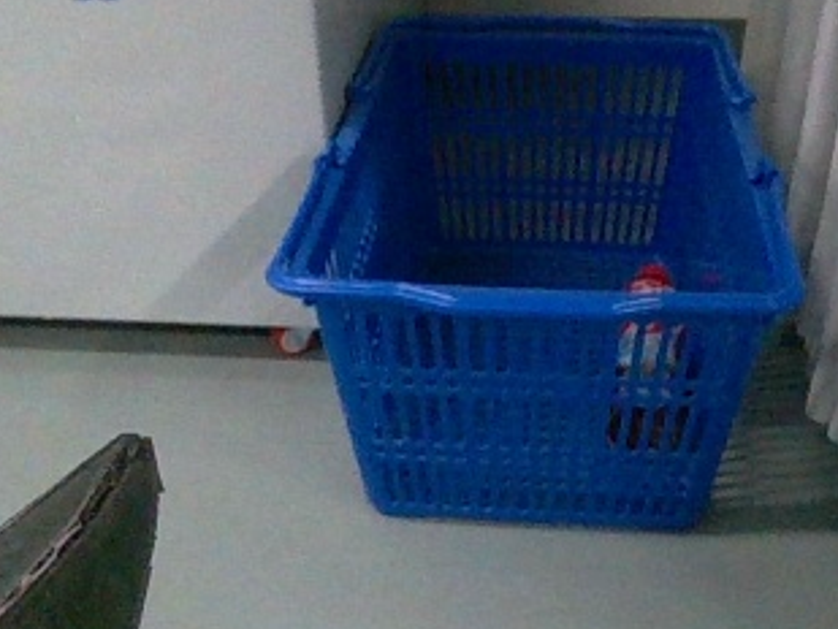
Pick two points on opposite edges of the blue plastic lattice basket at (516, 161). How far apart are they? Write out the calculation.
Physical size ≈ 32.2 cm
Edges: (278, 257), (801, 282)
Size in the image = √((801 - 278)² + (282 - 257)²) = 524 px
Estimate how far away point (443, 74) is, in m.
0.990
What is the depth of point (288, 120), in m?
0.806
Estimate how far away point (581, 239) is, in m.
1.074
